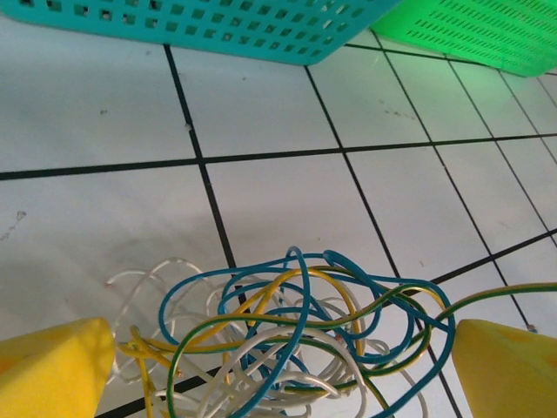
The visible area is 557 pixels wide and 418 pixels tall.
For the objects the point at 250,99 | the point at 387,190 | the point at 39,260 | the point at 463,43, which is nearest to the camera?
the point at 39,260

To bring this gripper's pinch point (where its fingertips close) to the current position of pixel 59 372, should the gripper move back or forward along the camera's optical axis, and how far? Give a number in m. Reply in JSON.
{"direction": "back", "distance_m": 0.021}

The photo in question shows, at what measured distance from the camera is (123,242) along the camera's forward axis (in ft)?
0.482

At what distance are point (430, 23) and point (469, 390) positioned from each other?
0.302 metres

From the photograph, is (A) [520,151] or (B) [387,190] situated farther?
(A) [520,151]

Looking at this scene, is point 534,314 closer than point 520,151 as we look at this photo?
Yes

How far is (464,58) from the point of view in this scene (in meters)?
0.379

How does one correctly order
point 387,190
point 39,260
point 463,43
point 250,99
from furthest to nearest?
point 463,43, point 387,190, point 250,99, point 39,260

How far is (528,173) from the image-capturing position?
0.337 metres

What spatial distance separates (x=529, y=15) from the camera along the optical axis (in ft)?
0.991

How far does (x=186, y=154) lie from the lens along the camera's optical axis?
178 millimetres

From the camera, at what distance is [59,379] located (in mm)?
73

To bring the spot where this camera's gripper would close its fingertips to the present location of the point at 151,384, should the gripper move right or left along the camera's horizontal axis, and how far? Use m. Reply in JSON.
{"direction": "left", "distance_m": 0.048}

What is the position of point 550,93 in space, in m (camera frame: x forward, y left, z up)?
(0.458, -0.367, 0.157)

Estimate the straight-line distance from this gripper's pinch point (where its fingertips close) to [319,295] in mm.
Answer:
87

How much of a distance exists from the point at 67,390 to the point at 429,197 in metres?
0.242

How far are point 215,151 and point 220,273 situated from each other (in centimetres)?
6.9

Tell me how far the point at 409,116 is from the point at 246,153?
0.530 feet

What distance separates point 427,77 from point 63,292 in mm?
337

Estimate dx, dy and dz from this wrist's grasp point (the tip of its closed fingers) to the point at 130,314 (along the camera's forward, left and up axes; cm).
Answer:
(4.3, 6.0, -0.7)

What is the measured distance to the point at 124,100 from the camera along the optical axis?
0.574 feet

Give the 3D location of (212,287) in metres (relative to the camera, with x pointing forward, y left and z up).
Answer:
(0.156, 0.029, -0.035)

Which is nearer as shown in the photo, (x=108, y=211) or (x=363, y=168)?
(x=108, y=211)

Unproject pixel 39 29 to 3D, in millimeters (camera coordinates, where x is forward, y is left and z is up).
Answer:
(170, 118, 91)

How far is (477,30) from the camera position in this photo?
31.2 centimetres

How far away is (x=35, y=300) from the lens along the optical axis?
0.125m

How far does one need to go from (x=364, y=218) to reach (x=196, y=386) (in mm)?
133
